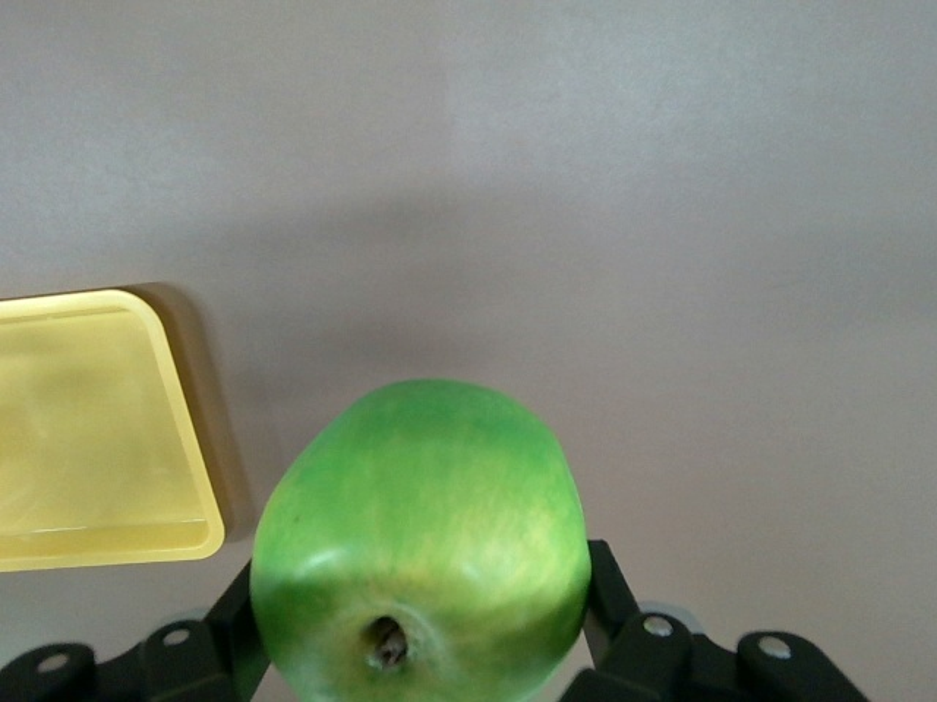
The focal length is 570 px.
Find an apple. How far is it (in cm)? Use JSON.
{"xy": [420, 571], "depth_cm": 10.6}
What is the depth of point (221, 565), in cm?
57.3
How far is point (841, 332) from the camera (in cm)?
45.7
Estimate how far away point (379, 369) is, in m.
0.490
